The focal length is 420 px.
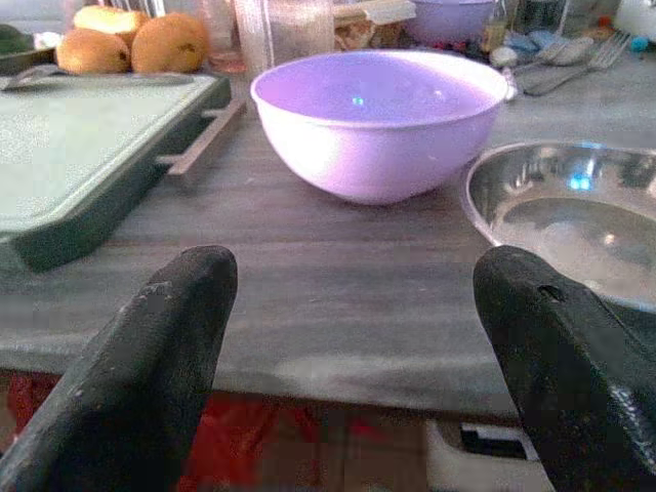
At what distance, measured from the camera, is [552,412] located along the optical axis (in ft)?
0.226

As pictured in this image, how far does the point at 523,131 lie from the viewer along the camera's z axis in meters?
0.321

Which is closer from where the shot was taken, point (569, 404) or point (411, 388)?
point (569, 404)

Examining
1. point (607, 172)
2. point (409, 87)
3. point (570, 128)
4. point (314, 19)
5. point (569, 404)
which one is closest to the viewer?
point (569, 404)

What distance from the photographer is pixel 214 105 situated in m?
0.369

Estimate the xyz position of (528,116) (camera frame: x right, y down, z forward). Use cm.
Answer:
(16.5, -10.8, 34.7)

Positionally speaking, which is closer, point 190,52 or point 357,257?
point 357,257

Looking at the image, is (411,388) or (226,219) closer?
(411,388)

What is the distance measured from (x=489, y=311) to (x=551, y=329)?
2.6 cm

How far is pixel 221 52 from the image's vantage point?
0.473m

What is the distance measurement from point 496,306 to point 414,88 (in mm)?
222

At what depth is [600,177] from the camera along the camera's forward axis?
0.743 feet

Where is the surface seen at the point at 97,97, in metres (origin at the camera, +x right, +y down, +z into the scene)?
(-0.208, -0.130, 0.363)

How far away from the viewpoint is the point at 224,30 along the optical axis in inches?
17.98

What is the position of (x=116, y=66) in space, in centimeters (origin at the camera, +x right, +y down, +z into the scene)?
(-22.8, -18.7, 43.1)

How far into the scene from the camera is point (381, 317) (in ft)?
0.560

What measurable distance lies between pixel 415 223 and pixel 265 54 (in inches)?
9.09

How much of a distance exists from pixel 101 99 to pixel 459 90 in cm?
30.0

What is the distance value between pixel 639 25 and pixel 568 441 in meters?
0.624

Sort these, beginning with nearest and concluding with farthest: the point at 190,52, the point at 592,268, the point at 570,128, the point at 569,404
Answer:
the point at 569,404, the point at 592,268, the point at 570,128, the point at 190,52

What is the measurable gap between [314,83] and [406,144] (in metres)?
0.119

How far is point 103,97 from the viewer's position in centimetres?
36.3

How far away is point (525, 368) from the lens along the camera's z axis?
7.8 cm
